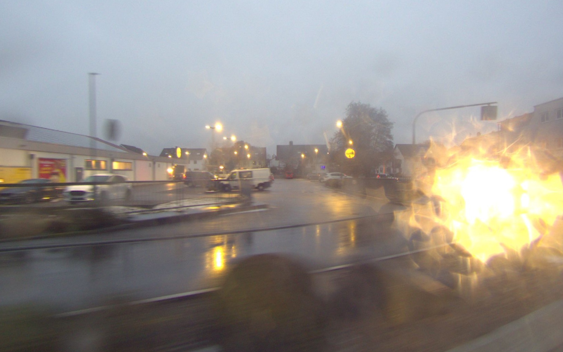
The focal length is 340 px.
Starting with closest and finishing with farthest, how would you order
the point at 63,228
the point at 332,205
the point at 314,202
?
1. the point at 63,228
2. the point at 332,205
3. the point at 314,202

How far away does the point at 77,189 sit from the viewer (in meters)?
16.7

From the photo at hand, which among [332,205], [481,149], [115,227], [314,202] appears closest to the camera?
[115,227]

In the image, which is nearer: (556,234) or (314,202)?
(556,234)

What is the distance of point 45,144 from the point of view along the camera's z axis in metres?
26.3

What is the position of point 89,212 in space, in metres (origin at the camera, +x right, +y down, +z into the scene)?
(-4.88, 0.90, 8.38)

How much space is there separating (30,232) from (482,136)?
68010mm

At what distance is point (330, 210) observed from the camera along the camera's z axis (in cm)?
1345

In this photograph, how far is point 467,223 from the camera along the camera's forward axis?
394 inches

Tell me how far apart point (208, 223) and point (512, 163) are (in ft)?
186

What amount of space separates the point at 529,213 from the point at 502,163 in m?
55.6

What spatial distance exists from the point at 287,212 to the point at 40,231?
24.7ft

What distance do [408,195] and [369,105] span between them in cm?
5590

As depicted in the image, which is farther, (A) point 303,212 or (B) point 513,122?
(B) point 513,122

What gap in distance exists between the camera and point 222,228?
9225 millimetres

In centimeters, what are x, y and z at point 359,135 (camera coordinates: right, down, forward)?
(977, -488, 4274)

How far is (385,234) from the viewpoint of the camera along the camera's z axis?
848cm

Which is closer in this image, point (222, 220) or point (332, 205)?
point (222, 220)

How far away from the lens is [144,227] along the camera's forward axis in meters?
8.76

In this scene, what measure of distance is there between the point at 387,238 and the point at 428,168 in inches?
701

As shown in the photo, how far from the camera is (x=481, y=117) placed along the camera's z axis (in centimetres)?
2227

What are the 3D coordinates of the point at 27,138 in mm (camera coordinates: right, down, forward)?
(-18992, -2709, 24366)

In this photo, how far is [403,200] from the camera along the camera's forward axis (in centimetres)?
1705
